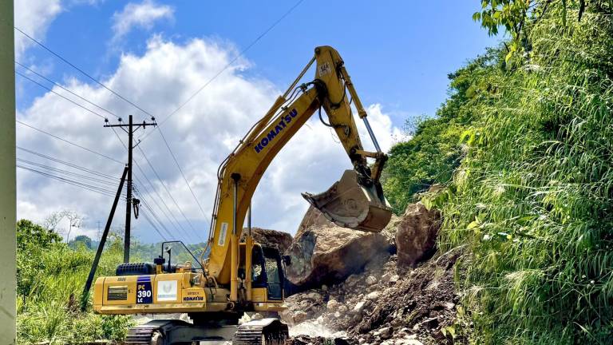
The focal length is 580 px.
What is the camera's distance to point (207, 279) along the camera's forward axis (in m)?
10.6

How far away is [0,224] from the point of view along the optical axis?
87 centimetres

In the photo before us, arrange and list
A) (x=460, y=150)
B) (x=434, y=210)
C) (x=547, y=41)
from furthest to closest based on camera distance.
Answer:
1. (x=434, y=210)
2. (x=460, y=150)
3. (x=547, y=41)

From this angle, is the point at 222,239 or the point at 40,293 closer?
the point at 222,239

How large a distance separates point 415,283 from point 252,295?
462 cm

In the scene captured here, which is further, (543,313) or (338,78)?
(338,78)

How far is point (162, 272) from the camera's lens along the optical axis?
11094 millimetres

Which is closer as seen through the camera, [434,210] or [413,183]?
[434,210]

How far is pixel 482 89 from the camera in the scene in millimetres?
9375

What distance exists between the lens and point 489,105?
30.9 ft

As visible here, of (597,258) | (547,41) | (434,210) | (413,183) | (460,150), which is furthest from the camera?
(413,183)

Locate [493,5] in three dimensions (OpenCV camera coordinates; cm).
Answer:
(189, -169, 587)

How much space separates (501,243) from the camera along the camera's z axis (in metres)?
6.96

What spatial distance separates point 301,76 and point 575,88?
5.58m

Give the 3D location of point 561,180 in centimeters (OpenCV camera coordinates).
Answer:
(290, 9, 660)

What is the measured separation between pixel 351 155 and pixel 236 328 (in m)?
3.76

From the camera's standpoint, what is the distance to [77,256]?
23688mm

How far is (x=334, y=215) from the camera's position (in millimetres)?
9789

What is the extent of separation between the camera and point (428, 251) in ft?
52.1

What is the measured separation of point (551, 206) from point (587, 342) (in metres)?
1.60

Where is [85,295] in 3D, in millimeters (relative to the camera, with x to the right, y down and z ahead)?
(-6663, 3710, 17484)

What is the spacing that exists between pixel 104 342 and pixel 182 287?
11.2 feet

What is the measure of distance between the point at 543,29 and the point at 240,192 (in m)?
5.80
